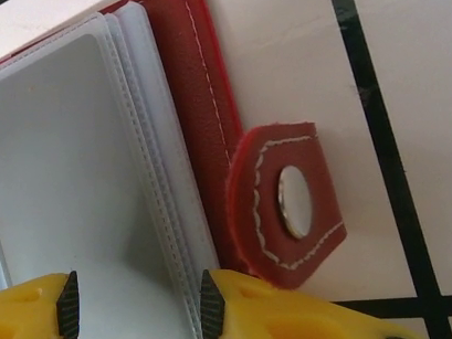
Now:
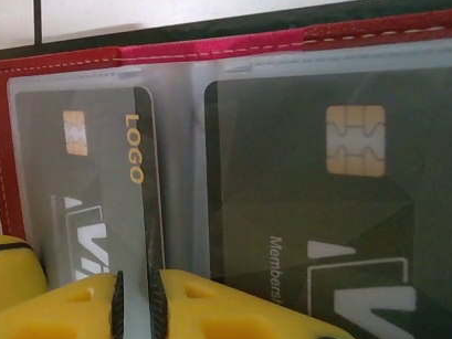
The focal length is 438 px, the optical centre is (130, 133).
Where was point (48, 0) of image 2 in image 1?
out of view
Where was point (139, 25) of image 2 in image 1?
out of view
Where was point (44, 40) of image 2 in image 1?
out of view
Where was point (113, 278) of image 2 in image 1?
on the gripper
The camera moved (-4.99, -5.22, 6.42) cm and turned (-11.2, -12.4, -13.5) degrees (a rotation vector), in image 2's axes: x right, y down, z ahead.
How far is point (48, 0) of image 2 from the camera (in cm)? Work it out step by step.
Match in image 1: out of view, so can't triangulate
Depth ≈ 13.3 cm
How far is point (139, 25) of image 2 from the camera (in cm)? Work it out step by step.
Match in image 1: out of view, so can't triangulate
Depth ≈ 10.9 cm
